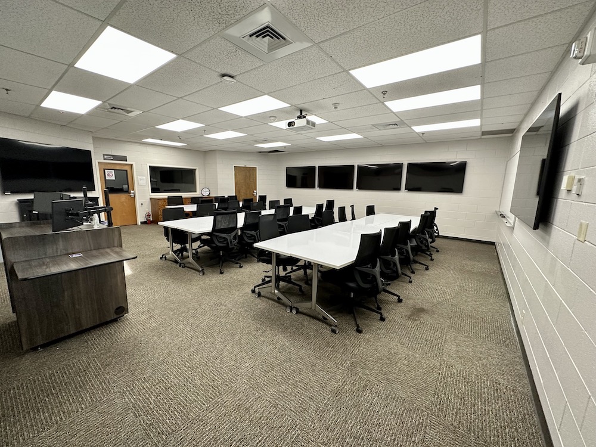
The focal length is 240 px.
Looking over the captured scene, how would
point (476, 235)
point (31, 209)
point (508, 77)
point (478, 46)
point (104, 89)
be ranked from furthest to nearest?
1. point (476, 235)
2. point (31, 209)
3. point (104, 89)
4. point (508, 77)
5. point (478, 46)

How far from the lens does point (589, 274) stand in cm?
119

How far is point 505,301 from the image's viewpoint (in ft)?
10.0

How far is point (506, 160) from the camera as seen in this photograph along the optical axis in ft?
18.5

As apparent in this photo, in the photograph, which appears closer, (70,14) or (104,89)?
(70,14)

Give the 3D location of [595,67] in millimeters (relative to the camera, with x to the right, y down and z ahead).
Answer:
(1870, -983, 1479)

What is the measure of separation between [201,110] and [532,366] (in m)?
5.01

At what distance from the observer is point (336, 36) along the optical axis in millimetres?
1930

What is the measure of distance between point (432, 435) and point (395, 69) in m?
3.11

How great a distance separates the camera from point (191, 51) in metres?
2.19

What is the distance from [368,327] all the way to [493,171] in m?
5.77

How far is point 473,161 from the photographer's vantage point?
6016 millimetres

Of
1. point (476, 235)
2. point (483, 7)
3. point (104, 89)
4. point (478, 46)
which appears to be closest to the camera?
point (483, 7)

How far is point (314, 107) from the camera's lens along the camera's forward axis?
12.3ft

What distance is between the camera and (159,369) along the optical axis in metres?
1.89

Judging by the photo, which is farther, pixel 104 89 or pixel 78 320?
pixel 104 89

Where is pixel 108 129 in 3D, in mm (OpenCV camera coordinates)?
(-4366, -2166, 5434)

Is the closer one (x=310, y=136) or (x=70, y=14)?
(x=70, y=14)

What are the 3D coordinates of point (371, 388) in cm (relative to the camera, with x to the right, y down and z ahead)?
(54, 122, 174)

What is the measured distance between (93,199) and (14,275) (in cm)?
376

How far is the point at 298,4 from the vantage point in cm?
160

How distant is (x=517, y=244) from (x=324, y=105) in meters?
3.25

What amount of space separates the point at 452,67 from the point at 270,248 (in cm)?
267
